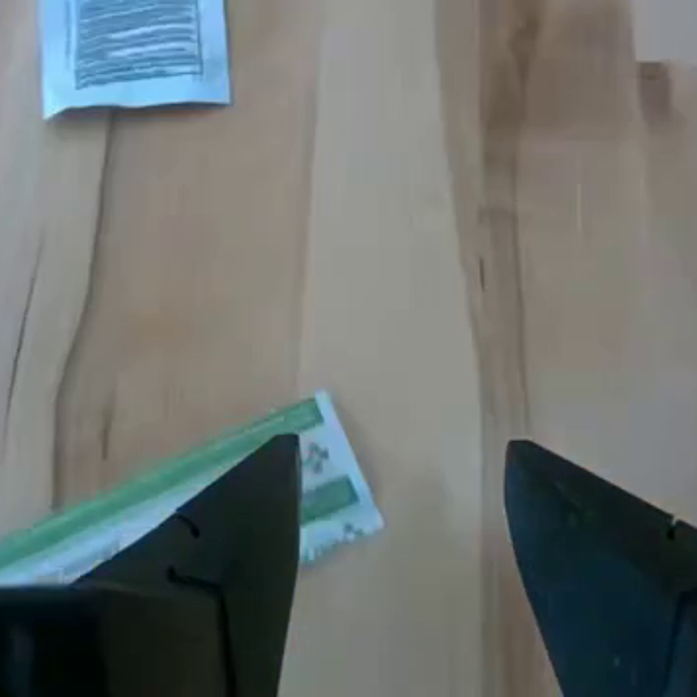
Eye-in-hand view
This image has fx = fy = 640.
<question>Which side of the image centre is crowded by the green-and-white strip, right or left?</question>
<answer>left</answer>
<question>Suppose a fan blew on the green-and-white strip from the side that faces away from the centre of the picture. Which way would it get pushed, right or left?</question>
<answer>right</answer>
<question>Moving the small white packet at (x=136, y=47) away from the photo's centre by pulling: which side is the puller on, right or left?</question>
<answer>left</answer>
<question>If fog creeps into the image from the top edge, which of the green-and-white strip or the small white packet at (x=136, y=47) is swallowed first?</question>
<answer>the small white packet</answer>
